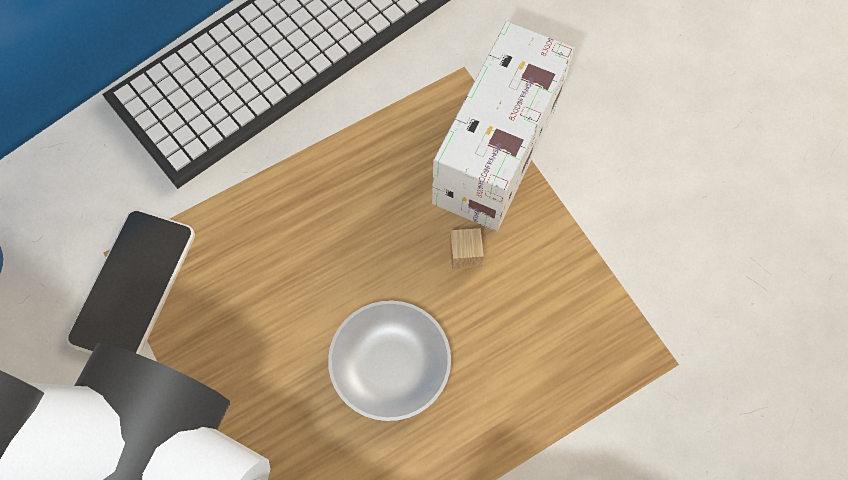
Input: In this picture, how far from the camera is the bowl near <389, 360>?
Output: 78.9 cm
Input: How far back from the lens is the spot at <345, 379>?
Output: 77.5 cm
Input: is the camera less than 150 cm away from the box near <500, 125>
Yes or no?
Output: yes
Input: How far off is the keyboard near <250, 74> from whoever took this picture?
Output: 88.5 cm
